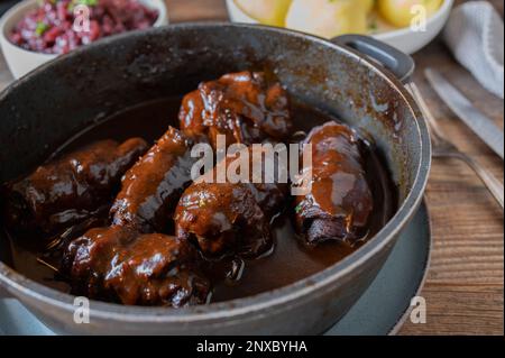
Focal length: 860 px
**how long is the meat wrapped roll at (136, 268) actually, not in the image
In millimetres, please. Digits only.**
94

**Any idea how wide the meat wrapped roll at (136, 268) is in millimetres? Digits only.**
46

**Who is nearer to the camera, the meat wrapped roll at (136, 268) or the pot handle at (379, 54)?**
meat wrapped roll

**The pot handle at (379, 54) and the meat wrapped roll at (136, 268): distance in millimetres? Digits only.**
275

